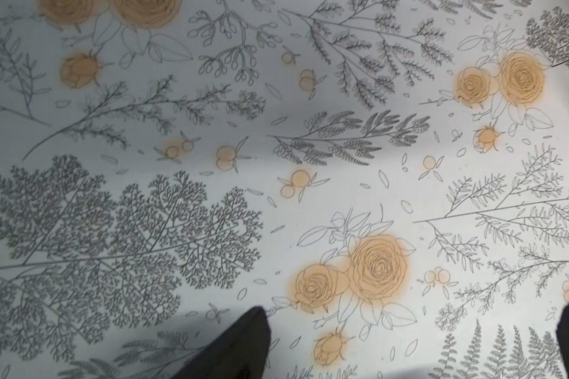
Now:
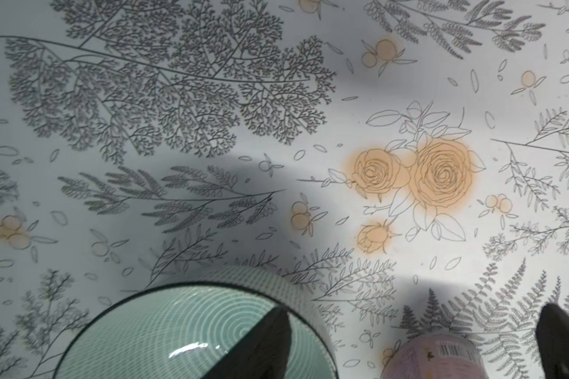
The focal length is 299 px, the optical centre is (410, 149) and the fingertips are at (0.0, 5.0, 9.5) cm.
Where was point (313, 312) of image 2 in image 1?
out of view
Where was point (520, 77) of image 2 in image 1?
[422, 164]
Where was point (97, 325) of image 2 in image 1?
out of view
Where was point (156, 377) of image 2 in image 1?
out of view
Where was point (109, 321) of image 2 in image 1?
out of view
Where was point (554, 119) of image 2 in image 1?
[462, 188]
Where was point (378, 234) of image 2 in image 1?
[332, 344]
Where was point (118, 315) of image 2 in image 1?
out of view
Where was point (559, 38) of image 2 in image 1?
[444, 123]
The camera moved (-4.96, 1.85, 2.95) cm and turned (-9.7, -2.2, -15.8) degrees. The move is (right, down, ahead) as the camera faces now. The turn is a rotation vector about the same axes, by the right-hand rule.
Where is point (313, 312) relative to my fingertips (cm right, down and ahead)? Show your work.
In image 1: out of view, so can't triangulate
Depth by eye ≈ 15.0 cm
Right of the camera ≈ -4.9 cm
Down from the camera ≈ 7.7 cm
Offset = (right, down, depth) − fingertips = (-4.9, 7.7, 15.0) − (0.0, 5.0, 9.5) = (-4.9, 2.7, 5.5) cm
Between the fingers? no
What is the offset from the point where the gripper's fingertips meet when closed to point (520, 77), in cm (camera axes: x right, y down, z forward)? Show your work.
In image 1: (422, 164)
Lens distortion: small
Corrected for the turn = (422, 164) rotated by (9.7, 2.2, 15.8) degrees = (436, 118)
Shift in x = 436 − 520 = -84 px
Pixels from centre = 436 − 410 = 26 px
Depth = (focal length × move right − pixels from centre × move ahead) / shift = (299 × (-4.96) − 26 × 2.95) / (-84) = (-1483.04 − 76.7) / (-84) = -1559.74 / (-84) = 18.6 cm
Right of the camera ≈ 6.8 cm
Down from the camera ≈ -4.2 cm
Offset = (right, down, depth) − fingertips = (6.8, -4.2, 18.6) − (0.0, 5.0, 9.5) = (6.8, -9.2, 9.1) cm
Between the fingers? no
